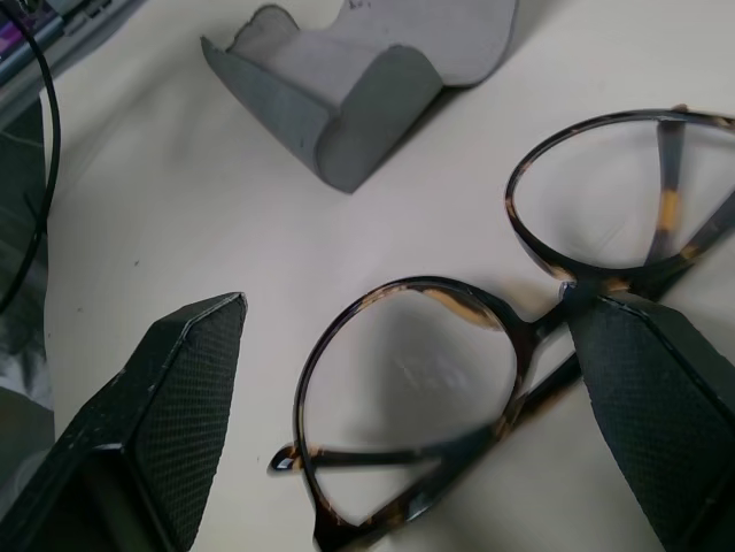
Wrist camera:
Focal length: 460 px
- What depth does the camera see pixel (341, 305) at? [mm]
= 143
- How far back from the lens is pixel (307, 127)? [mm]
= 159
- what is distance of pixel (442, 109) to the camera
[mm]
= 176
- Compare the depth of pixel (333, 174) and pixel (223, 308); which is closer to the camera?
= pixel (223, 308)
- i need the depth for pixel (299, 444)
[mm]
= 121
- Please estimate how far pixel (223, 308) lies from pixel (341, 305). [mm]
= 59
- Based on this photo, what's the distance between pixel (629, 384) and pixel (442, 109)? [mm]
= 131
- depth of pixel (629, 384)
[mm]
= 76
